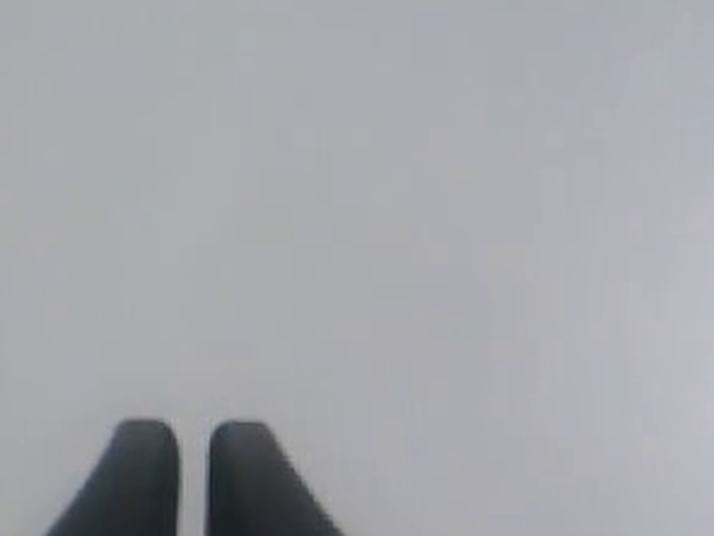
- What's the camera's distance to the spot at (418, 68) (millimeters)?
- It's 806 millimeters away.
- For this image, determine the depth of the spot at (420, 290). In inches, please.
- Around 33.3 inches.
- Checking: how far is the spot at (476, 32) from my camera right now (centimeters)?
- About 81.7 centimeters from the camera.
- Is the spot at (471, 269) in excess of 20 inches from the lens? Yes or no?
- yes
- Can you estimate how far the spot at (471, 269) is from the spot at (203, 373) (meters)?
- 0.206 meters
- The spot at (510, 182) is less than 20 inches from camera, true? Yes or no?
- no
